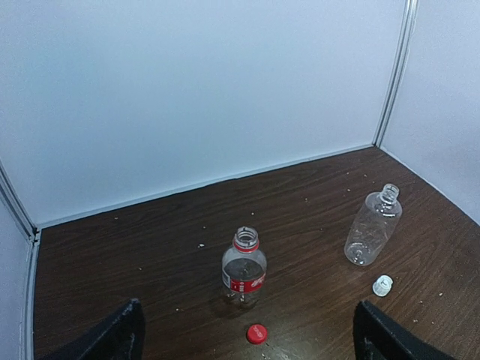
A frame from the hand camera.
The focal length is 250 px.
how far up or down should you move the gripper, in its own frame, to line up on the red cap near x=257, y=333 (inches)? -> Down: 9.7 in.
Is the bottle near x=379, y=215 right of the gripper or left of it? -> Right.
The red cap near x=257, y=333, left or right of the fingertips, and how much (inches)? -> Right: 0.5 in.
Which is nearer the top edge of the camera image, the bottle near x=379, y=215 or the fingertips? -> The bottle near x=379, y=215.
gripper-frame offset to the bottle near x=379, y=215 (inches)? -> Right: 8.4 in; down: 4.3 in; forward: 10.3 in.
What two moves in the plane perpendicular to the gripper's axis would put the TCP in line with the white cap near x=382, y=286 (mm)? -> Right: 240 mm; down: 233 mm.
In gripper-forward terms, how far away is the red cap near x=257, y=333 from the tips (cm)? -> Approximately 15.0 cm.
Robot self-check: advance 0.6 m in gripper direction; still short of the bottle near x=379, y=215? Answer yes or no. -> No.
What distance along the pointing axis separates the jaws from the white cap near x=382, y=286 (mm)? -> Approximately 216 mm.
